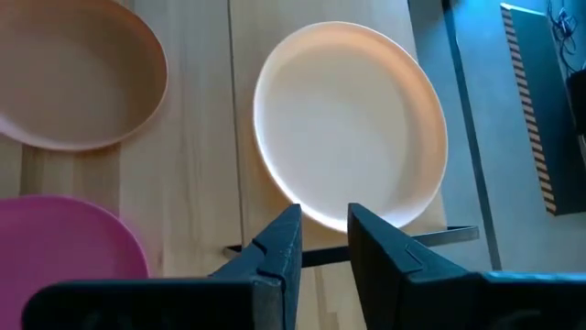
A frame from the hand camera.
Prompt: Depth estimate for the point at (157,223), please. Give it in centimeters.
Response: Maybe 33.5 cm.

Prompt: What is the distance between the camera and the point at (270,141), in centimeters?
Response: Close to 24.1 cm.

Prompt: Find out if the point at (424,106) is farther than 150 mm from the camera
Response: Yes

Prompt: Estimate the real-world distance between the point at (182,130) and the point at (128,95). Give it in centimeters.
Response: About 7.2 cm, straight-line.

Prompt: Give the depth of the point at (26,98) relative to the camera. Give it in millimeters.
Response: I'd say 313 mm.

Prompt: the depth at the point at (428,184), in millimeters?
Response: I'd say 268 mm.

